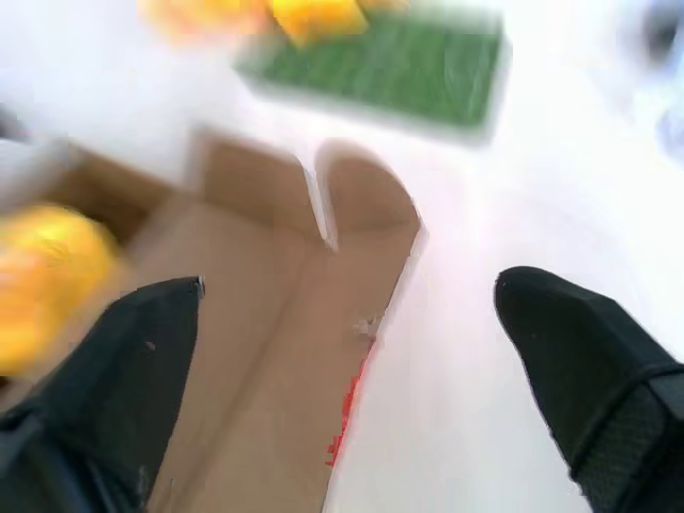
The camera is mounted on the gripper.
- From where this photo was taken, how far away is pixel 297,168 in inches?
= 8.6
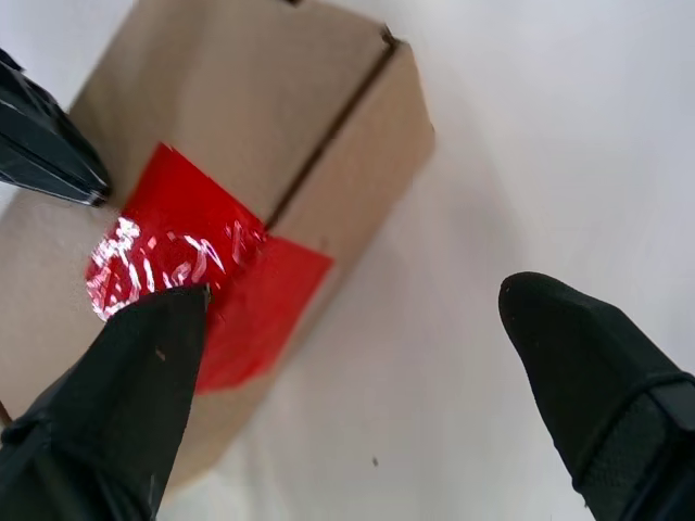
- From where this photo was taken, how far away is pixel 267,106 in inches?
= 4.3
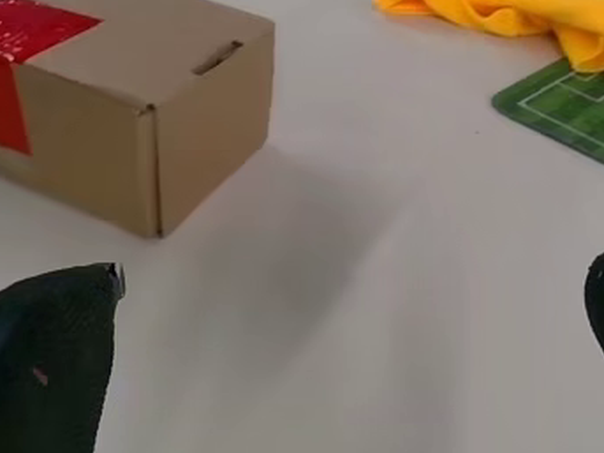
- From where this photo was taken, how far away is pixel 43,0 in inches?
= 11.4
